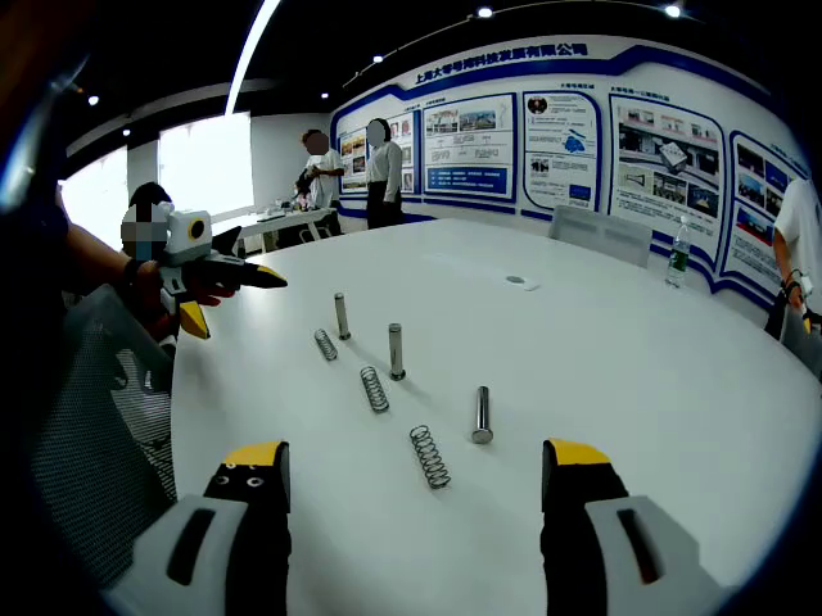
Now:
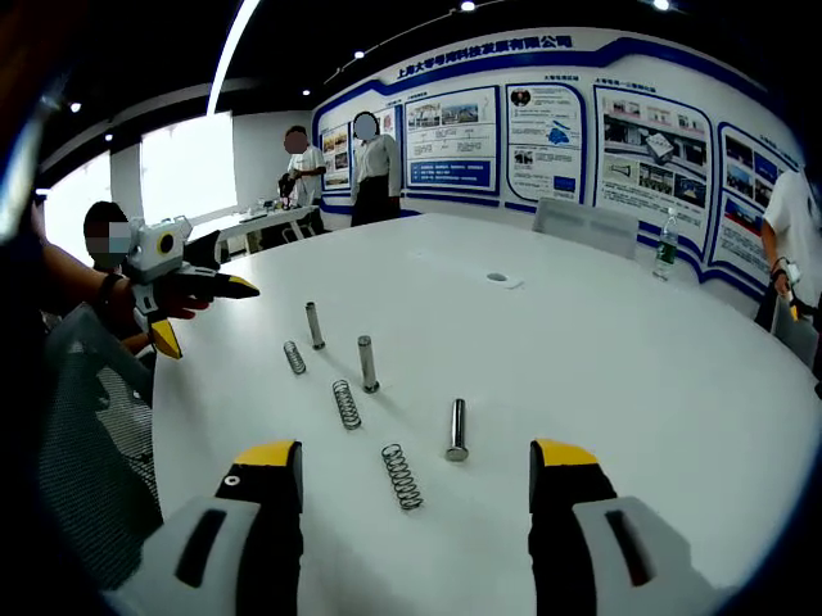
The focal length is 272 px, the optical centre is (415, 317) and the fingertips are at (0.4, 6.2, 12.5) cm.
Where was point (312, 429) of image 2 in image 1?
[340, 413]
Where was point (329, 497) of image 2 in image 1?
[354, 478]
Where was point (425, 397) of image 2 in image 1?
[450, 384]
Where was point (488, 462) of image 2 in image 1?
[510, 447]
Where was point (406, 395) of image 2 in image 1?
[431, 383]
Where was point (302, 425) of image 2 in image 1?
[330, 409]
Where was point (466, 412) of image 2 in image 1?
[489, 398]
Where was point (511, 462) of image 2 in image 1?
[529, 451]
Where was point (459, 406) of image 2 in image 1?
[483, 392]
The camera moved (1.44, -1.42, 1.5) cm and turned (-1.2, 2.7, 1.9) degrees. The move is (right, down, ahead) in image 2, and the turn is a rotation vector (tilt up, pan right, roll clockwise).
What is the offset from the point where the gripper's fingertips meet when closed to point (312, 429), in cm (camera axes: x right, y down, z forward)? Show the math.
Match in image 1: (340, 413)
Lens distortion: too large to triangulate
Estimated depth: about 20.8 cm
Right of the camera: about -8.9 cm
Down from the camera: about 9.6 cm
Offset = (right, down, depth) - fingertips = (-8.9, 9.6, 20.8) - (0.4, 6.2, 12.5) = (-9.3, 3.4, 8.3) cm
Between the fingers? no
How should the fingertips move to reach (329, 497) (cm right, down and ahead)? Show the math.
Match in image 1: (354, 478)
Lens distortion: too large to triangulate
Estimated depth: about 15.4 cm
Right of the camera: about -6.1 cm
Down from the camera: about 12.7 cm
Offset = (right, down, depth) - fingertips = (-6.1, 12.7, 15.4) - (0.4, 6.2, 12.5) = (-6.5, 6.5, 2.9) cm
Between the fingers? no
